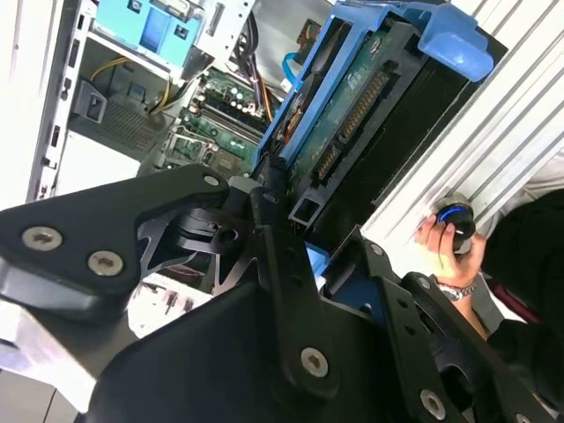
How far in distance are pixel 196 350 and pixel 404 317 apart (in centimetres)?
5.4

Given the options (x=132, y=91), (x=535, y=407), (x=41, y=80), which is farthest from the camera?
(x=132, y=91)

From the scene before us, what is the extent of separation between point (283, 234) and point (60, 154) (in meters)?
0.376

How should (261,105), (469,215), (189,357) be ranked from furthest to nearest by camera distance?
1. (469,215)
2. (261,105)
3. (189,357)

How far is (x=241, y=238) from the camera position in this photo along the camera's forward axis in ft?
0.362

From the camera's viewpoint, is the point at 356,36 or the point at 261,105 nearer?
the point at 356,36

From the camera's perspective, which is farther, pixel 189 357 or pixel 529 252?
pixel 529 252

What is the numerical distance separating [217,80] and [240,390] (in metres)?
0.468

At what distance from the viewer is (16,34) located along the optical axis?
297 mm

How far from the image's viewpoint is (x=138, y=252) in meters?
0.074

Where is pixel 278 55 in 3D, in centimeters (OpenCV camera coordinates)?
(-0.2, -20.8, 46.9)

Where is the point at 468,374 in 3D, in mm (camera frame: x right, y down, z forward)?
(51, 44, 93)

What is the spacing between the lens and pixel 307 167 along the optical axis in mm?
123

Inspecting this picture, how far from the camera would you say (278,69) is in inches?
18.46

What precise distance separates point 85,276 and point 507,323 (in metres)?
0.962

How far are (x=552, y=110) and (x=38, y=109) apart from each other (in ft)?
2.180

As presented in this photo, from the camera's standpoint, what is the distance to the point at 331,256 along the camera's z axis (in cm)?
13.0

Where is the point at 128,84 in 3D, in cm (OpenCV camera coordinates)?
(-21.3, -17.6, 48.6)

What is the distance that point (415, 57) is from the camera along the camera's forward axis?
9.7cm

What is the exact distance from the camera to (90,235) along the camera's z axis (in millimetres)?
70

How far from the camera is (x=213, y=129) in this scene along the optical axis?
51.0 centimetres

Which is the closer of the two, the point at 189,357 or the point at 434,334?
the point at 189,357

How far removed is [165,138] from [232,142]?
0.095 m
